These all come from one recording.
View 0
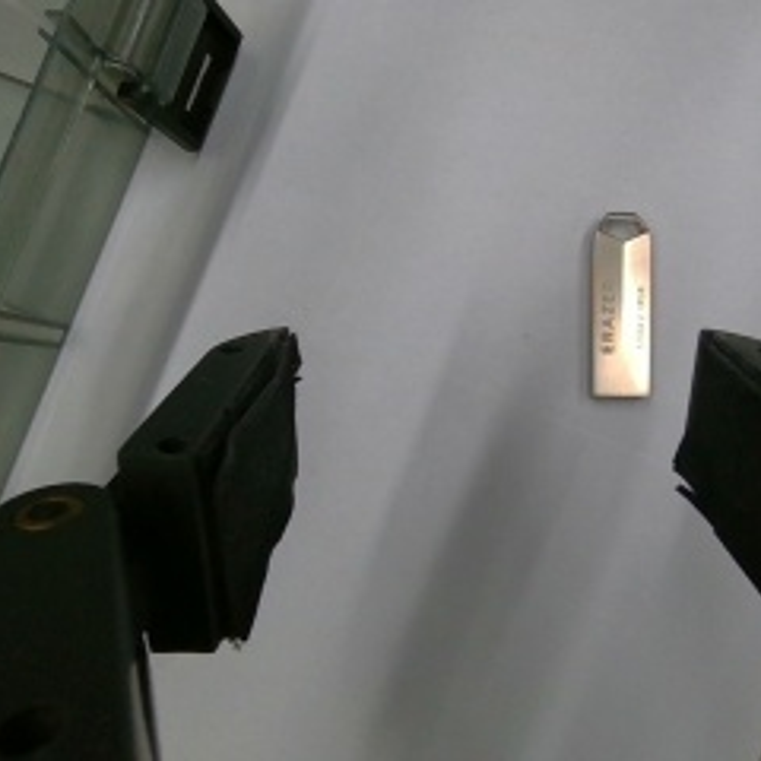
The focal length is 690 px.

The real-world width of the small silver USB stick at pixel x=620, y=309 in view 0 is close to 1.2 cm.
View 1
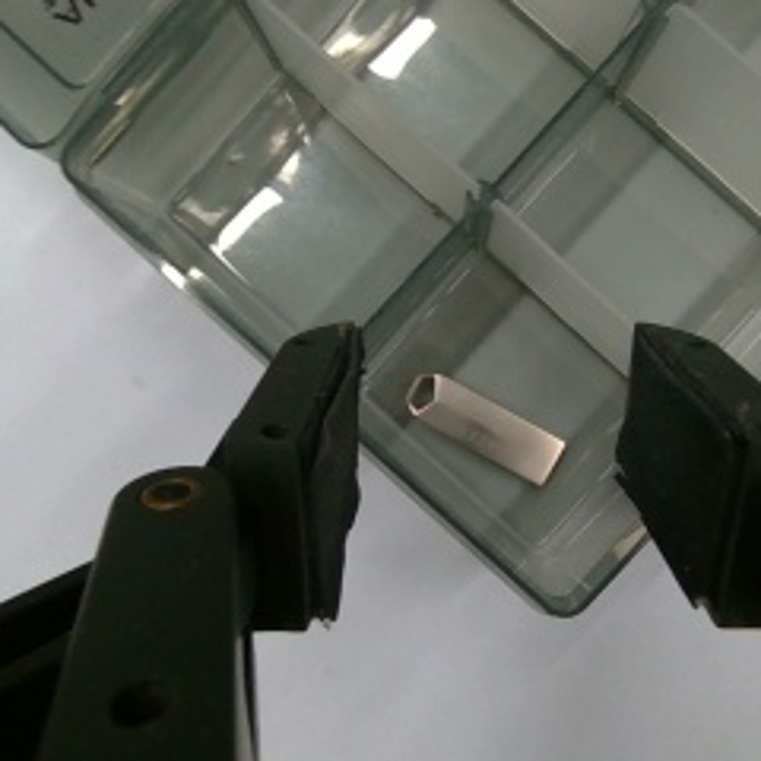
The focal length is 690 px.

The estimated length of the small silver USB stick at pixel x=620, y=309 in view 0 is 3.9 cm.
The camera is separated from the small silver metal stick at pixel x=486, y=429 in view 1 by 16.5 cm.
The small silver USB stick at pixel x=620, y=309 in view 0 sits 14.4 cm from the camera.
